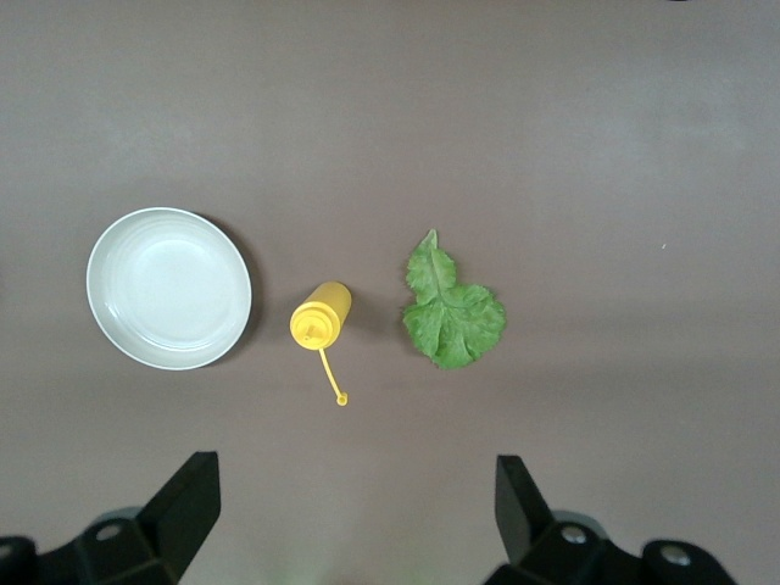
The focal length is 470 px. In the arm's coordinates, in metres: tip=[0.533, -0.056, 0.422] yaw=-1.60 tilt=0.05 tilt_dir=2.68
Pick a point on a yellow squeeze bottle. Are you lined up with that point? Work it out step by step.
Yellow squeeze bottle: pixel (319, 315)
Going straight down, the gripper lands at: (387, 287)
Offset right in the image ≈ -0.060 m
Offset up in the image ≈ -0.003 m
Image right, in the arm's axes = (cos(yaw), sin(yaw)) = (cos(-1.60), sin(-1.60)) = (-0.029, -1.000)
Image up, in the arm's axes = (-sin(yaw), cos(yaw)) = (1.000, -0.029)
Move = offset right × image right + offset up × image up = -0.060 × (-0.029, -1.000) + (-0.003) × (1.000, -0.029) = (-0.001, 0.060) m
Goal = tip + move = (0.533, -0.056) + (-0.001, 0.060) = (0.532, 0.004) m
Distance to move = √((-0.001)² + 0.060²) = 0.060 m
Lined up (within 0.02 m)? 0.060 ≥ 0.02, so no
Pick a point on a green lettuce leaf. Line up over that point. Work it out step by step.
Green lettuce leaf: pixel (452, 312)
Going straight down, the gripper lands at: (387, 287)
Offset right in the image ≈ 0.078 m
Offset up in the image ≈ -0.028 m
Image right, in the arm's axes = (cos(yaw), sin(yaw)) = (cos(-1.60), sin(-1.60)) = (-0.029, -1.000)
Image up, in the arm's axes = (-sin(yaw), cos(yaw)) = (1.000, -0.029)
Move = offset right × image right + offset up × image up = 0.078 × (-0.029, -1.000) + (-0.028) × (1.000, -0.029) = (-0.030, -0.077) m
Goal = tip + move = (0.533, -0.056) + (-0.030, -0.077) = (0.503, -0.133) m
Distance to move = √((-0.030)² + (-0.077)²) = 0.083 m
Lined up before the move (within 0.02 m)? 0.083 ≥ 0.02, so no
